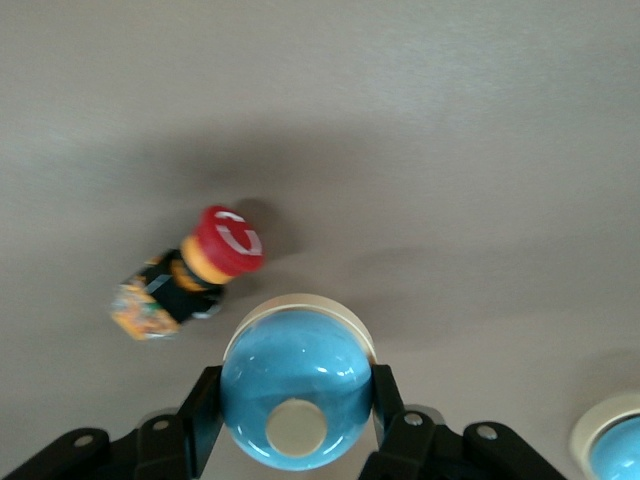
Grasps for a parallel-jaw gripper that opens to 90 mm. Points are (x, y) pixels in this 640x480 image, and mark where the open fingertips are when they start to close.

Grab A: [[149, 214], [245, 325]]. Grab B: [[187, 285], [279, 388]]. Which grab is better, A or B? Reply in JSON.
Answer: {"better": "A", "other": "finger_hits_object"}

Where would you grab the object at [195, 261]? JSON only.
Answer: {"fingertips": [[153, 231], [236, 314]]}

